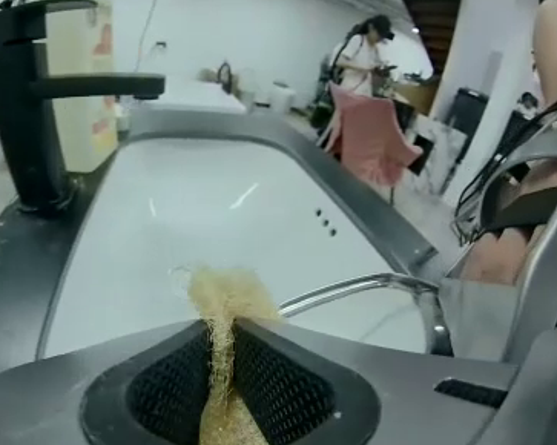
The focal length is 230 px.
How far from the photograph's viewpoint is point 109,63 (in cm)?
19.6

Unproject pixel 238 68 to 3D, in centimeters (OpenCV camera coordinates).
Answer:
(-66.9, -307.1, 404.2)

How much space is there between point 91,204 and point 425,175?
11.445 feet

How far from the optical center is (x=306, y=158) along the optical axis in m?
0.430

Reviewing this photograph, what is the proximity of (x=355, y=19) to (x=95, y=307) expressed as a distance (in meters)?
6.083

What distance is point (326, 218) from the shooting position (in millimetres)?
308

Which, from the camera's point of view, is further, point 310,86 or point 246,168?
point 310,86

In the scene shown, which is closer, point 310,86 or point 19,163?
point 19,163

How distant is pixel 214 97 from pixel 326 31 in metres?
3.791

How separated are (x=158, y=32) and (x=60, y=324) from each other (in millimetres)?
5018

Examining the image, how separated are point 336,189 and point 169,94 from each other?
81.06 inches

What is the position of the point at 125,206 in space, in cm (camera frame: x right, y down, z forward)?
(-16.3, -1.6, 21.4)

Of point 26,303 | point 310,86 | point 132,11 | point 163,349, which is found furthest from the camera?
point 310,86

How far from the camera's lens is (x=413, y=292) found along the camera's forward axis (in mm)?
211

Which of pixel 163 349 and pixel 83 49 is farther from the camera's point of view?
pixel 83 49

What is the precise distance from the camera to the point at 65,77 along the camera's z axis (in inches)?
4.43

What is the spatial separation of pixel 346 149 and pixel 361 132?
0.166m

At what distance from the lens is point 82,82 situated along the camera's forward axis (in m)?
0.119

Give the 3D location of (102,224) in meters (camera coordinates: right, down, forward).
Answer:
(-0.164, 0.004, 0.178)

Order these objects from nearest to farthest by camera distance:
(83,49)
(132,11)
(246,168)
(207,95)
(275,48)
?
(83,49)
(246,168)
(207,95)
(132,11)
(275,48)

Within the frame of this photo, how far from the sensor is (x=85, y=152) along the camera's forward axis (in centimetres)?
20.2

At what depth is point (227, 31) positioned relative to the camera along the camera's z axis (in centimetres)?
350.7

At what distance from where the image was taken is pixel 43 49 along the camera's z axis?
3.78 inches
